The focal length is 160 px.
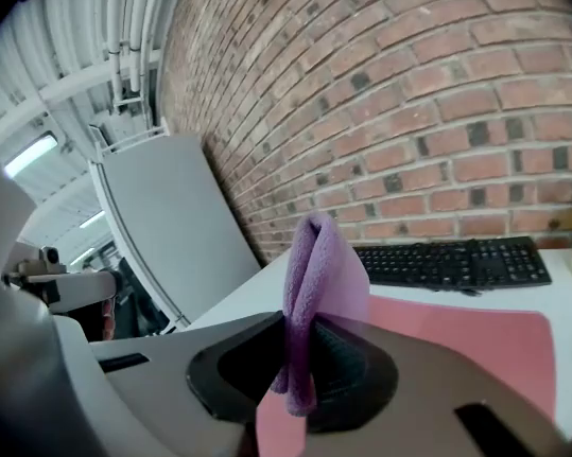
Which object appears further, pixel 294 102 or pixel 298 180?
pixel 298 180

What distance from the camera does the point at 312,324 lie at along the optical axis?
8.6cm

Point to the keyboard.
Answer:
(450,263)

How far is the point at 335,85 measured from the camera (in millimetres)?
282

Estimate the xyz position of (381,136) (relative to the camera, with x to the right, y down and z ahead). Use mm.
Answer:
(199, -198, 279)

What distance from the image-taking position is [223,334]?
0.218 feet

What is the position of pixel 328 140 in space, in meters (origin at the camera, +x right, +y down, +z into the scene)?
(0.106, -0.226, 0.370)

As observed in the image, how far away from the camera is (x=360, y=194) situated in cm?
38.1

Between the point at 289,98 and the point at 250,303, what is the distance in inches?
23.34

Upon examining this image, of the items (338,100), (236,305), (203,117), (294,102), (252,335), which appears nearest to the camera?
(252,335)

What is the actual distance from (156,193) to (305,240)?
2.684ft

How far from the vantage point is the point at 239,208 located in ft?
3.042

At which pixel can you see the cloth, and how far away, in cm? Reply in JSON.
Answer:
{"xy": [324, 263], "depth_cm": 9.7}

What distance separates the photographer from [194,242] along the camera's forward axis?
72.9 centimetres

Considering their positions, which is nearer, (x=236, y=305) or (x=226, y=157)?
(x=236, y=305)

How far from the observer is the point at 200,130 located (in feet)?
2.739

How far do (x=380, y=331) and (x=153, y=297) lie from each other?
0.859 m

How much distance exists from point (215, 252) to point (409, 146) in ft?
2.834

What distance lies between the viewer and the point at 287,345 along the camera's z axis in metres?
0.091
